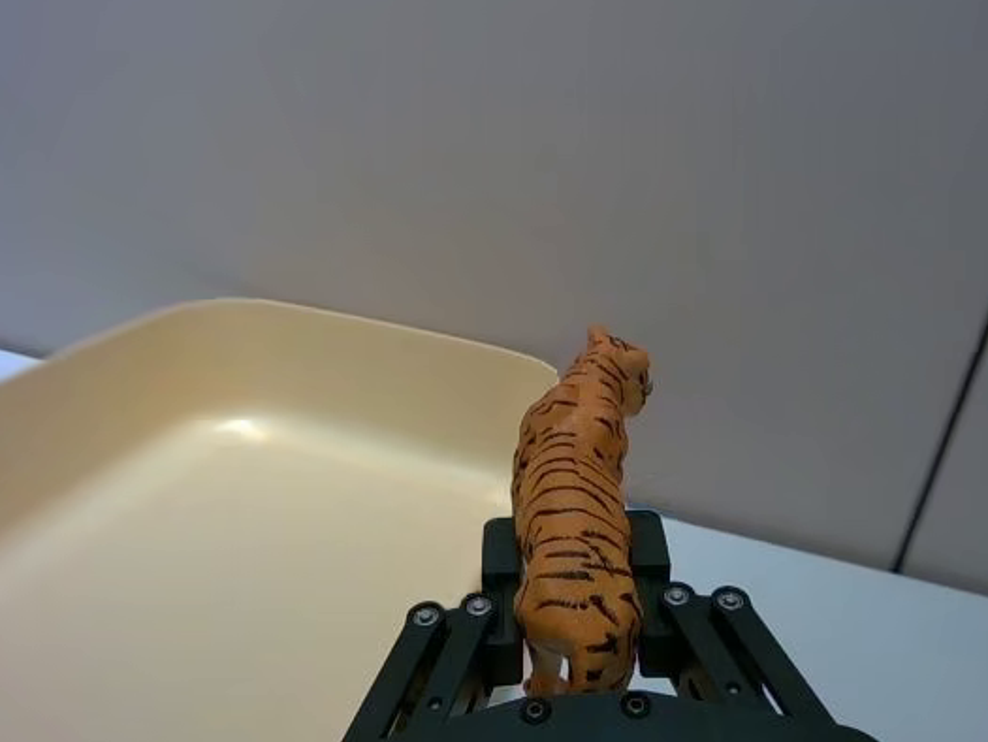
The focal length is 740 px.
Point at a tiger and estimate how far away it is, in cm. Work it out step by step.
Pixel: (580, 494)
Endpoints: (512, 510), (625, 514)
Size in the image = sqrt((625 - 512)^2 + (514 - 510)^2) = 113 px
Real size: about 2.4 cm
Distance = focal length * real size / size in the image = 740 * 2.4 / 113 = 15.7 cm
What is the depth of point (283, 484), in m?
0.400
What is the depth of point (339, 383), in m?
0.428
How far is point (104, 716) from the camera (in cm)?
27.9
